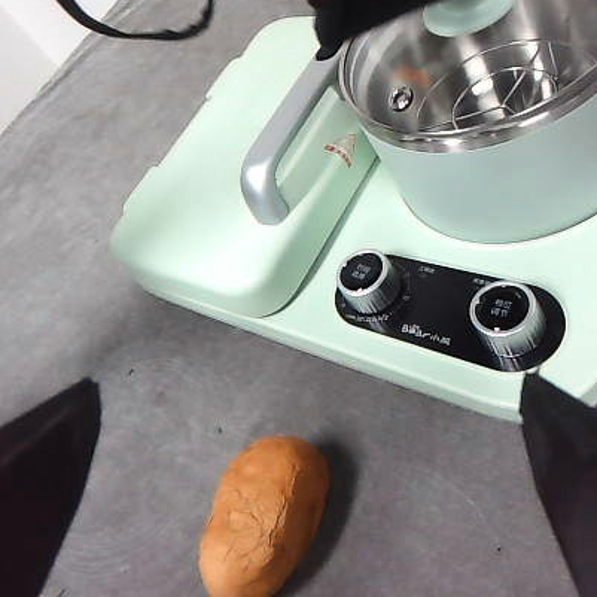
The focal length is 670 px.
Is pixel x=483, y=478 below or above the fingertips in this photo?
below
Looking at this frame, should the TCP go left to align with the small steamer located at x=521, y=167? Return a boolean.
false
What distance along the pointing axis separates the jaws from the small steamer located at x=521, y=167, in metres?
0.212 metres
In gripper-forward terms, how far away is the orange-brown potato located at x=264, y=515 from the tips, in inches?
6.9 inches
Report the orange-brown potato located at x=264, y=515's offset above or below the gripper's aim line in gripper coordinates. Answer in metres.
0.194 metres down
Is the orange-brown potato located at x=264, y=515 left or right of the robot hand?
left
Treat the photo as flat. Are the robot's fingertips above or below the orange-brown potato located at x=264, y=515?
above
